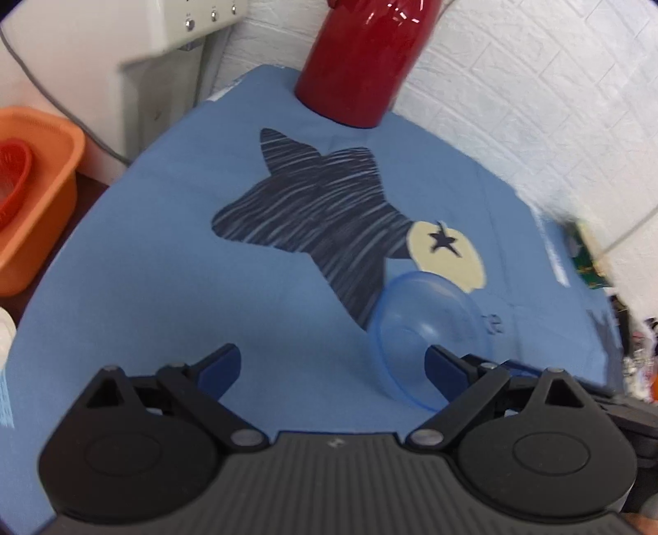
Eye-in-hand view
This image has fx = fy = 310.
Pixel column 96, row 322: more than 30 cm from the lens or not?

no

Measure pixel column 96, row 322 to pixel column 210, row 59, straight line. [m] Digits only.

0.484

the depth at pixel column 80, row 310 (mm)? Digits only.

143

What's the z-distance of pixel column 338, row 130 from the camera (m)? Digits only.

0.354

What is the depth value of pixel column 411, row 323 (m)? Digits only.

0.244

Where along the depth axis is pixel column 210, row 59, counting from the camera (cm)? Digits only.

40.3

